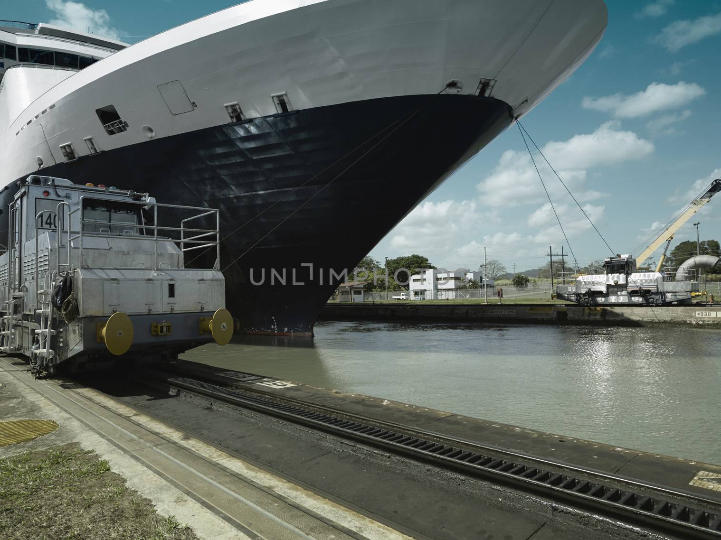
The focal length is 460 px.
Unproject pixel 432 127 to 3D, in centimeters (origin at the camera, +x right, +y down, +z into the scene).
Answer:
(170, -333, 1083)

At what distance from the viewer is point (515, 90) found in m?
11.3

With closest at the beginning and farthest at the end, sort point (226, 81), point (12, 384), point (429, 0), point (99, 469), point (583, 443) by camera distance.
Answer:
point (99, 469)
point (583, 443)
point (12, 384)
point (429, 0)
point (226, 81)

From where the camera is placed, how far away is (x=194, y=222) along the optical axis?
528 inches

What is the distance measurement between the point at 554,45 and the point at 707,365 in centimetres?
837

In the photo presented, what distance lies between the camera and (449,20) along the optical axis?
369 inches

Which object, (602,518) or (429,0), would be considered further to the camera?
(429,0)

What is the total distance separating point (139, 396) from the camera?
6.69m

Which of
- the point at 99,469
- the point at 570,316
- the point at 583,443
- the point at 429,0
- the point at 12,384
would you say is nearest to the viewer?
the point at 99,469

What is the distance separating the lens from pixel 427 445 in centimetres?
423

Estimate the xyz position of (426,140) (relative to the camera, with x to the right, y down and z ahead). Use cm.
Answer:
(158, -310, 1102)

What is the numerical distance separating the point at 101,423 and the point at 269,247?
8250 millimetres

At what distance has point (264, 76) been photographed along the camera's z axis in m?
10.7

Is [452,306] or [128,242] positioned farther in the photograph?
[452,306]

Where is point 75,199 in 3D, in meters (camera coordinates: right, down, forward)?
(-4.99, -1.23, 8.03)

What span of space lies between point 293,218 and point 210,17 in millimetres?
5070

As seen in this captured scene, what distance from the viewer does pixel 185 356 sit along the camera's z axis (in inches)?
484

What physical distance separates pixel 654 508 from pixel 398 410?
3.04 m

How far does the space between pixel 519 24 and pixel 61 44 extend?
24025 millimetres

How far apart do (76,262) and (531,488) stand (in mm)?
6976

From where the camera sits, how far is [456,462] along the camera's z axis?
3.73m

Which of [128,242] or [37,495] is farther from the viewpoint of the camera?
[128,242]

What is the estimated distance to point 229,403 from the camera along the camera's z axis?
6.10 meters
